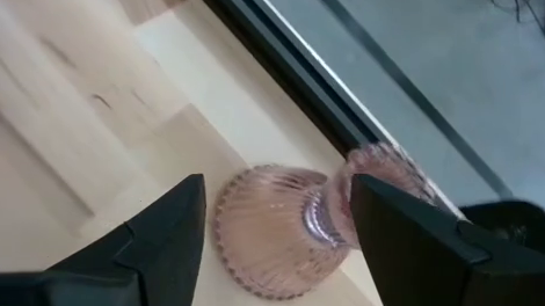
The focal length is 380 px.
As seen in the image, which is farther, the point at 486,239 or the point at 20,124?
the point at 20,124

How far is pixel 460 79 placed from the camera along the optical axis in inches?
65.69

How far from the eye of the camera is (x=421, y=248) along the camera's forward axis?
0.08 m

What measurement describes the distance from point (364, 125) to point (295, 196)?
0.285ft

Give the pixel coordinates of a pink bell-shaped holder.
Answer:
(276,235)

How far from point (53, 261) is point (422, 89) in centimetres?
158.6

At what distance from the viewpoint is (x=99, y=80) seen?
0.609 feet

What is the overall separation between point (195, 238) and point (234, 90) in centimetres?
13.8

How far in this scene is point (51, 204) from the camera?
0.16 metres

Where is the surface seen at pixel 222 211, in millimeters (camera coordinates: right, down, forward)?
(-25, 29, 188)

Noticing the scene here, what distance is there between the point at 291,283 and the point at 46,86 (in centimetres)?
15.0

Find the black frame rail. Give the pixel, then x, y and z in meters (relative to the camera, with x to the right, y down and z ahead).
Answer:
(264, 34), at (-0.005, -0.069, 0.216)

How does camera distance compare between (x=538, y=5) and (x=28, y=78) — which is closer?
(x=28, y=78)

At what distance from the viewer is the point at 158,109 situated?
0.640 ft

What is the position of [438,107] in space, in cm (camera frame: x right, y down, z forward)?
(66.9, -18.7, 155.3)

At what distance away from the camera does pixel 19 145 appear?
16.2 cm

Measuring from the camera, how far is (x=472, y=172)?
1514mm

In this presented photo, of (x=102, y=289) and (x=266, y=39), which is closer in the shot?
(x=102, y=289)

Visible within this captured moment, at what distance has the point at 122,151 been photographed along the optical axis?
181 millimetres
